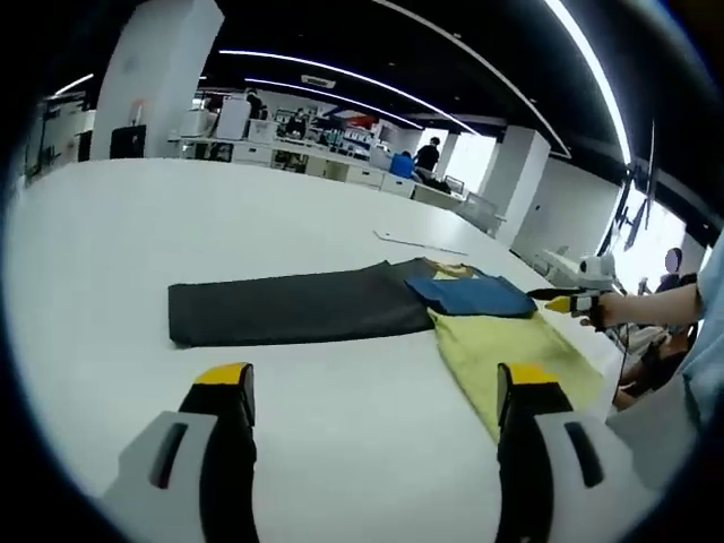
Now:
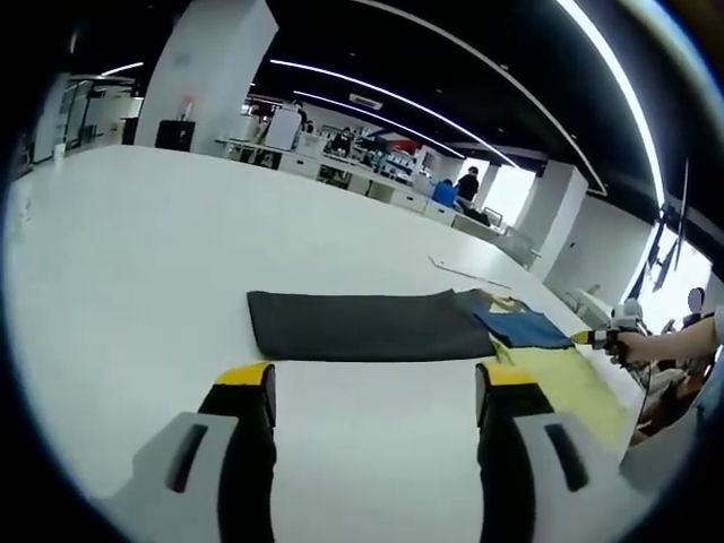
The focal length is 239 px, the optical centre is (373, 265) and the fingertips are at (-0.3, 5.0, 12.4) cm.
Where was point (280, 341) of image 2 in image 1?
[195, 330]
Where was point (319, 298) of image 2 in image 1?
[242, 283]
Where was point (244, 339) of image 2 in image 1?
[162, 332]
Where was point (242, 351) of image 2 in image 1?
[161, 343]
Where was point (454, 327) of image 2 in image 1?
[389, 299]
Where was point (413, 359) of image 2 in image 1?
[345, 336]
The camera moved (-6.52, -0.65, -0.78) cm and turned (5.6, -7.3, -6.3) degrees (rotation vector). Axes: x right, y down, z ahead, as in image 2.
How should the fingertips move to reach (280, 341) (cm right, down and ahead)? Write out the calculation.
Same point in image 1: (195, 330)
Lens distortion: too large to triangulate
Depth: about 18.9 cm
Right of the camera: about -8.0 cm
Down from the camera: about 6.5 cm
From the fingertips = (right, down, depth) - fingertips = (-8.0, 6.5, 18.9) - (-0.3, 5.0, 12.4) = (-7.7, 1.5, 6.5) cm
Between the fingers? no
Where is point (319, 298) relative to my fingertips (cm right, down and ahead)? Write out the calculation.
Same point in image 1: (242, 283)
Lens distortion: too large to triangulate
Depth: about 26.9 cm
Right of the camera = (x - centre x) * depth / focal length = (319 - 373) * 26.9 / 239 = -6.1 cm
Down from the camera = (y - centre y) * depth / focal length = (298 - 265) * 26.9 / 239 = 3.7 cm
From the fingertips = (right, down, depth) - fingertips = (-6.1, 3.7, 26.9) - (-0.3, 5.0, 12.4) = (-5.8, -1.3, 14.5) cm
Between the fingers? no
